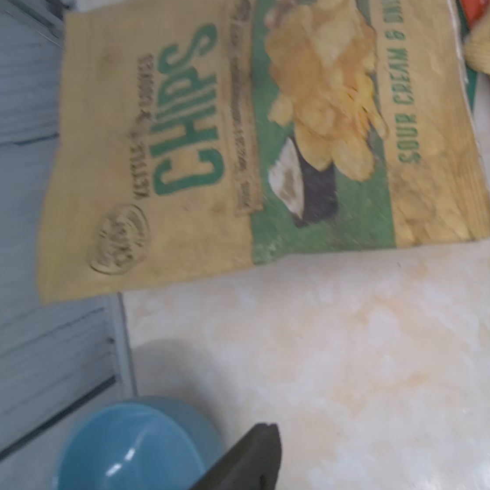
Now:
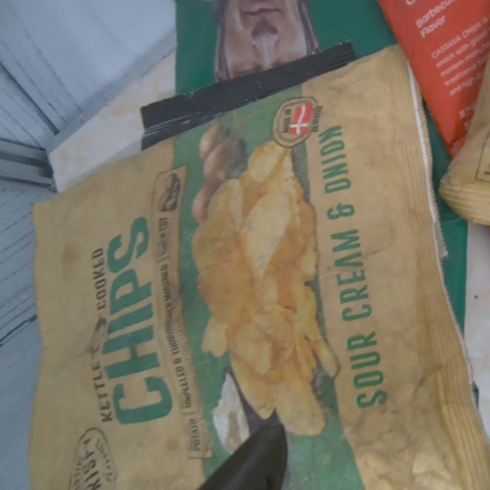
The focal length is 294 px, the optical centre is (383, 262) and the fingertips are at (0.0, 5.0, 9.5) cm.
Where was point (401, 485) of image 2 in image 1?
[423, 222]
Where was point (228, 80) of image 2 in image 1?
out of view
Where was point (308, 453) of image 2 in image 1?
[355, 195]
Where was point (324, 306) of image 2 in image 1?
[379, 91]
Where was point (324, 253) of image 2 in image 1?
[381, 58]
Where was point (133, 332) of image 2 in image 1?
[189, 114]
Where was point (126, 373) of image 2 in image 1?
[177, 147]
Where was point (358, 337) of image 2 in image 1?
[403, 115]
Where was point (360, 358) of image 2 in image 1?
[403, 130]
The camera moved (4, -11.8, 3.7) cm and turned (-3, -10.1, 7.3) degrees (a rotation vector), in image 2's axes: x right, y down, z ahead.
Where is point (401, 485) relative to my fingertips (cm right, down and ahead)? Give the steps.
In image 1: (423, 222)
Lens distortion: small
Corrected for the turn = (423, 222) rotated by (3, 10.1, -7.3) degrees = (471, 196)
Disparity in y = 196 - 485 = -289 px
Pixels from centre = 196 - 262 = -66 px
Depth = (focal length * move down - pixels from centre * move ahead) / disparity = (294 * (-11.8) - (-66) * 3.7) / (-289) = (-3469.2 - (-244.2)) / (-289) = -3225 / (-289) = 11.2 cm
Right of the camera ≈ 0.6 cm
Down from the camera ≈ 7.9 cm
From the fingertips = (right, down, depth) - fingertips = (0.6, 7.9, 11.2) - (0.0, 5.0, 9.5) = (0.6, 2.9, 1.7) cm
Would closing now pinch that exact spot? no
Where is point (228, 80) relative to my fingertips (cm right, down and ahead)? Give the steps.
In image 1: out of view, so can't triangulate
Depth ≈ 18.1 cm
Right of the camera ≈ -9.6 cm
Down from the camera ≈ -10.5 cm
From the fingertips = (right, down, depth) - fingertips = (-9.6, -10.5, 18.1) - (0.0, 5.0, 9.5) = (-9.6, -15.5, 8.6) cm
Would closing now pinch that exact spot? no
